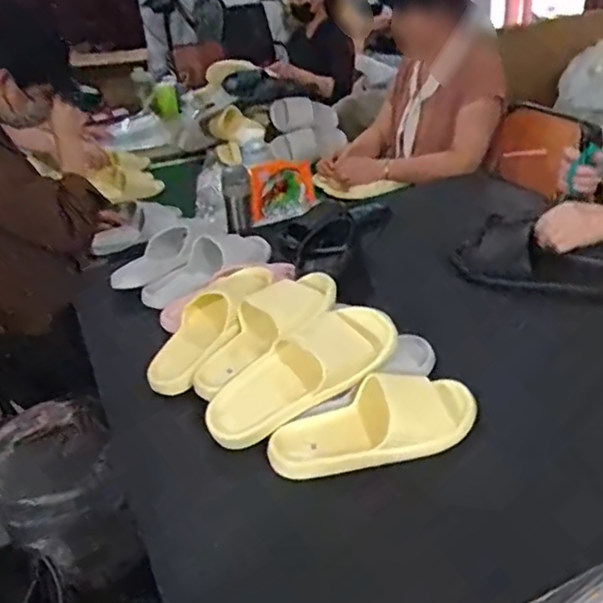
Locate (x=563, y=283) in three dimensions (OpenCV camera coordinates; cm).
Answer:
(43.9, -3.0, 104.8)

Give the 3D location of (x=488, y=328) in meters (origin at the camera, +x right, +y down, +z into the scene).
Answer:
(0.318, 0.046, 1.064)

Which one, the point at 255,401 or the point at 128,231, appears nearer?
the point at 255,401

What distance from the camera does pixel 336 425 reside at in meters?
0.741

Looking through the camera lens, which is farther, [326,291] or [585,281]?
[585,281]

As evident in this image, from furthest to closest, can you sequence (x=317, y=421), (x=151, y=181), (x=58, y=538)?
(x=151, y=181)
(x=58, y=538)
(x=317, y=421)

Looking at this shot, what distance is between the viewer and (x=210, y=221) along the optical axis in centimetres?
173.5

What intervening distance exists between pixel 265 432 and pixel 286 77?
2.303 meters

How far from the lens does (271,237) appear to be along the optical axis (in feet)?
4.431

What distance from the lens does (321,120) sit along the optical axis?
98.26 inches

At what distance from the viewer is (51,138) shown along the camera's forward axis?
1973mm

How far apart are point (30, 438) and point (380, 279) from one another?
667mm

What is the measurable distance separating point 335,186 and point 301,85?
1004 mm

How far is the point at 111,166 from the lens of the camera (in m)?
2.230

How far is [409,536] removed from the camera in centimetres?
94.0

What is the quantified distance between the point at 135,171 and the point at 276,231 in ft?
3.871

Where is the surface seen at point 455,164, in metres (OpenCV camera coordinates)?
(0.443, -0.393, 1.795)

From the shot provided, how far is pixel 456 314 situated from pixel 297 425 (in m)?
0.456

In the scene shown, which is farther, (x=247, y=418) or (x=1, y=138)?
(x=1, y=138)

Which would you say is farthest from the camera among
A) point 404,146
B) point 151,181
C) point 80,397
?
point 151,181

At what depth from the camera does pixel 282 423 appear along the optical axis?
74.7 centimetres

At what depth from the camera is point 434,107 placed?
1991 mm

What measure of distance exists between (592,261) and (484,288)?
179 mm
